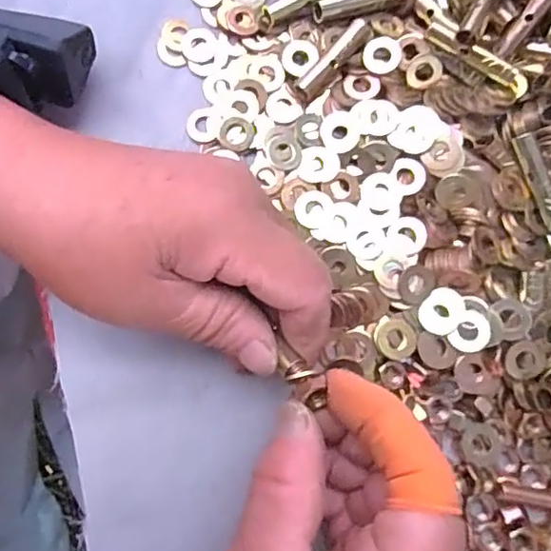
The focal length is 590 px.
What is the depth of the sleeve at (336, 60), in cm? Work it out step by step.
Endpoints: (368, 23), (299, 97)
True size ≈ 4.6 cm
Size in the image = √((368 - 299)² + (97 - 23)²) = 101 px
Distance from the camera = focal length × true size / size in the image = 590 × 4.6 / 101 = 26.9 cm
